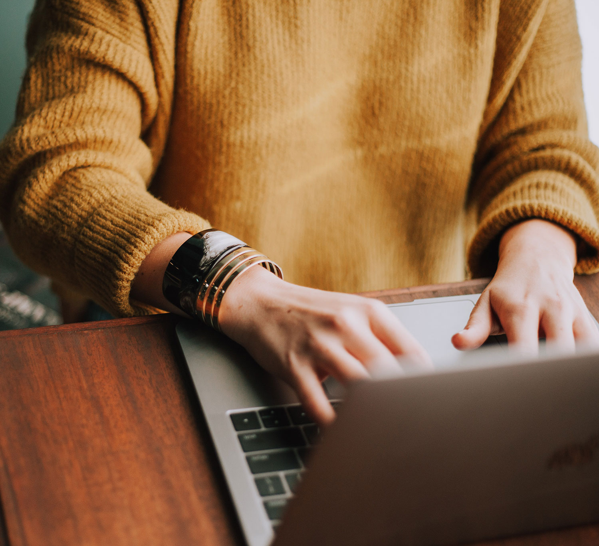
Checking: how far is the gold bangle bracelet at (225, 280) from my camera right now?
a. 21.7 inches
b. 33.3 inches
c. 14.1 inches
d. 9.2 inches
a
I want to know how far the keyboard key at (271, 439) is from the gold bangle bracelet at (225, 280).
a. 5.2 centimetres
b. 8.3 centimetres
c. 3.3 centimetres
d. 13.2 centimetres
d
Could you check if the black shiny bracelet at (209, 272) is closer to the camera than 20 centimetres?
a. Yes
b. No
b
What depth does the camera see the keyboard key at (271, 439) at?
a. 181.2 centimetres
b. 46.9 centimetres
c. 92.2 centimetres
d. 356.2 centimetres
b
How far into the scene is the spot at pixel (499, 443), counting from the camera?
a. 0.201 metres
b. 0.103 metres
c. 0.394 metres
c
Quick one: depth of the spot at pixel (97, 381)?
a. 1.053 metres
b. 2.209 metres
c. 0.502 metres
c
